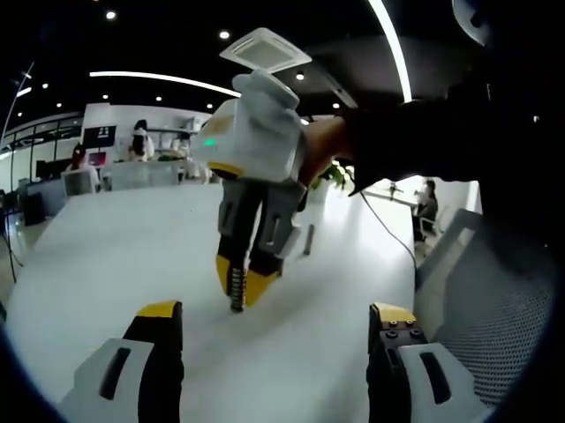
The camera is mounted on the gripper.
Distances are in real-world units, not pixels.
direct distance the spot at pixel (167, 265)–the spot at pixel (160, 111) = 4784 millimetres.
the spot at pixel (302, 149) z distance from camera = 146 millimetres.
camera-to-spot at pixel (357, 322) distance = 180 millimetres.
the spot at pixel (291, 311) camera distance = 196 millimetres.
